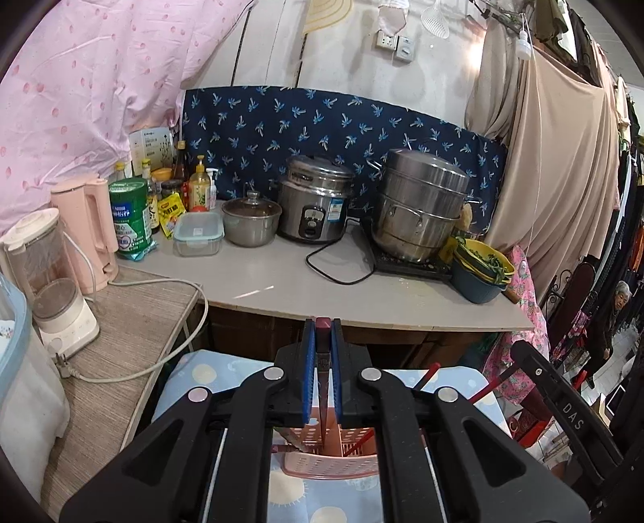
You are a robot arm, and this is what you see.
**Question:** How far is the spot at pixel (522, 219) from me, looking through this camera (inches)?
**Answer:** 34.0 inches

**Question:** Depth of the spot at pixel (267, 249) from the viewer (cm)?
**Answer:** 73.8 centimeters

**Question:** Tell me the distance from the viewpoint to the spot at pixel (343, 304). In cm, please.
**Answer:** 58.4 centimeters

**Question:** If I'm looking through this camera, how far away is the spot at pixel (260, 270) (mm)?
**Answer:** 640 millimeters

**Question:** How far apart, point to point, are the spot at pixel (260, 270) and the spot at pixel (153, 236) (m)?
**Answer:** 0.405 meters

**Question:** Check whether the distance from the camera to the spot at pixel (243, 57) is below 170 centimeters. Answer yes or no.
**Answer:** yes

